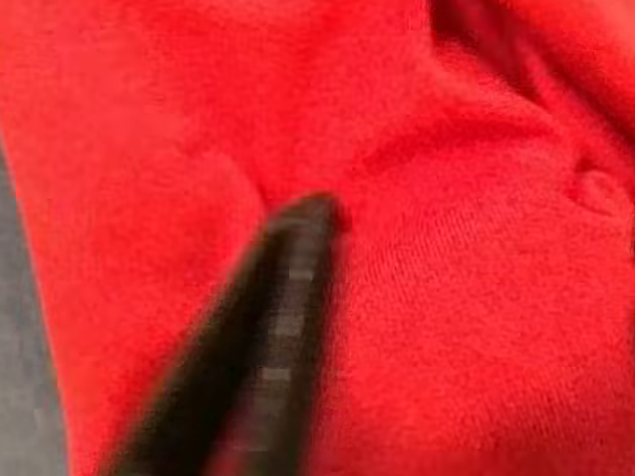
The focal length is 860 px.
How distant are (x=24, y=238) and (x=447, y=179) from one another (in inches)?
2.58

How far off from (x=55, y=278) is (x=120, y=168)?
19 millimetres

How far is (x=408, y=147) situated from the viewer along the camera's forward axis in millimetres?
126

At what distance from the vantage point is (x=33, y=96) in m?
0.136

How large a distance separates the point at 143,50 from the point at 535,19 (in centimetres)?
5.9

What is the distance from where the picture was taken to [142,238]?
0.433ft

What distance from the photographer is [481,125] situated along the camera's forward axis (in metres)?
0.124

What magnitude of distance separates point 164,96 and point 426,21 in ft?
0.134

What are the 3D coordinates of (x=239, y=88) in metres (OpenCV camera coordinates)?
(-0.011, -0.022, 0.133)

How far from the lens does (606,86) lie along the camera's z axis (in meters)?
0.123

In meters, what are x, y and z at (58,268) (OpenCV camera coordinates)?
(-0.038, 0.005, 0.133)

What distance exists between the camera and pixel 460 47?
0.428 ft

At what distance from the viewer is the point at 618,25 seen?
0.398ft

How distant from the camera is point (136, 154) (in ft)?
0.439

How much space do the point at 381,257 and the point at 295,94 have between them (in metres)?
0.030

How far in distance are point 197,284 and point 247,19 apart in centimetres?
4.0

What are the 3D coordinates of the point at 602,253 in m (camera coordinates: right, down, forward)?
(0.039, 0.002, 0.115)

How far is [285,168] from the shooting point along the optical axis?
13.3cm
